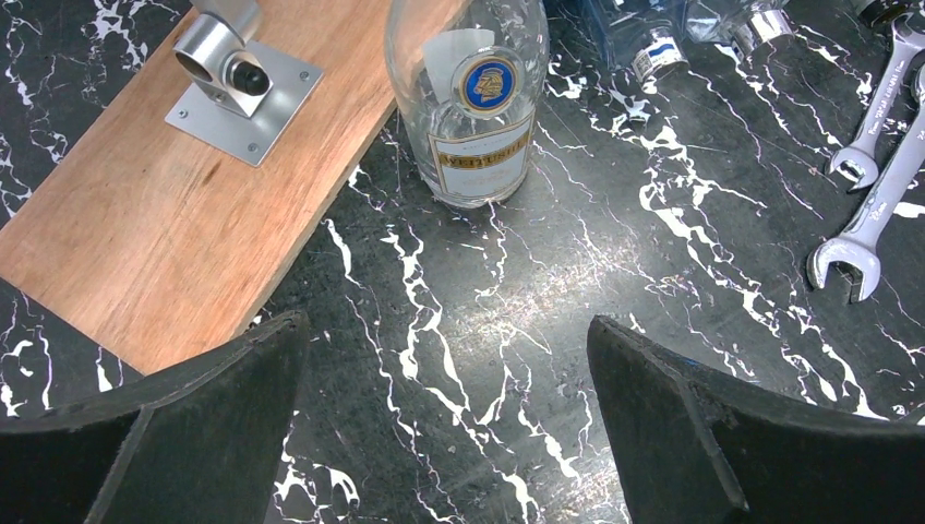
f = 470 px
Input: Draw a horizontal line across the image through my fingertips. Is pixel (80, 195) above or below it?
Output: above
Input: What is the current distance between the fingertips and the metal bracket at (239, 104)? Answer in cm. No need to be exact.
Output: 30 centimetres
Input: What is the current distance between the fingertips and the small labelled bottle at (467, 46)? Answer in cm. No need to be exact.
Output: 14 centimetres
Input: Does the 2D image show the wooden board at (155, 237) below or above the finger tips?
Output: above
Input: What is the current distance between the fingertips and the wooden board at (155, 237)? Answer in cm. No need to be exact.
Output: 31 centimetres
